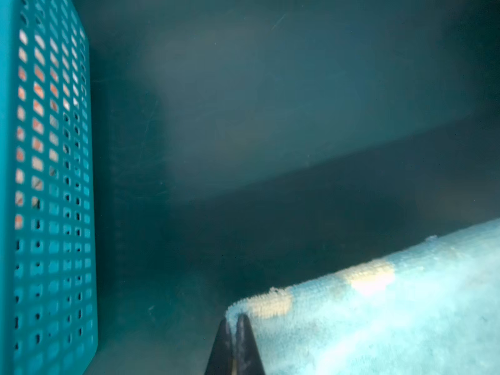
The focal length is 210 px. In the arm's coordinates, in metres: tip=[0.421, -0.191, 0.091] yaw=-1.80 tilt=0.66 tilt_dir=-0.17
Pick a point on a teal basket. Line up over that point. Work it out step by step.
Teal basket: pixel (21, 327)
Spot straight below the gripper: (233, 290)
Offset right in the picture ≈ -0.093 m
Offset up in the picture ≈ 0.000 m
Picture right, in the arm's axes = (cos(yaw), sin(yaw)) = (cos(-1.80), sin(-1.80)) = (-0.227, -0.974)
Picture up, in the arm's axes = (-sin(yaw), cos(yaw)) = (0.974, -0.227)
Move = offset right × picture right + offset up × picture up = -0.093 × (-0.227, -0.974) + 0.000 × (0.974, -0.227) = (0.021, 0.091) m
Target = tip + move = (0.421, -0.191) + (0.021, 0.091) = (0.442, -0.100) m
Length of the move = √(0.021² + 0.091²) = 0.093 m
Lined up before moving (within 0.02 m)? 0.093 ≥ 0.02, so no
